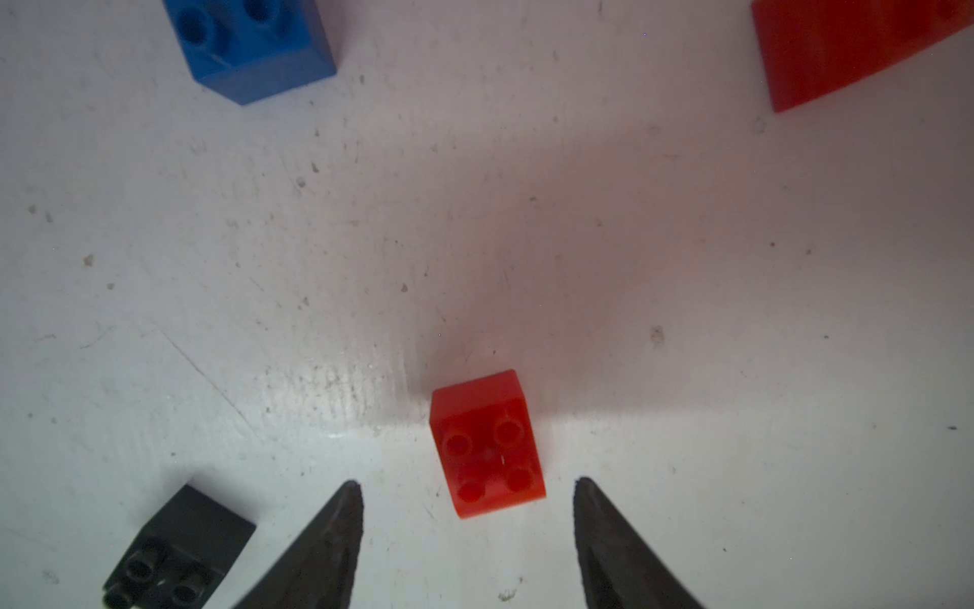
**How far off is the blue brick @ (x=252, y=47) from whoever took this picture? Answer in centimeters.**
8.7

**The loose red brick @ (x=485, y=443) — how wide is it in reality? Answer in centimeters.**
3.0

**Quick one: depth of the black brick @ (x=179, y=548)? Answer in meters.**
0.118

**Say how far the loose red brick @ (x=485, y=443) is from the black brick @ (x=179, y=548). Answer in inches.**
4.4

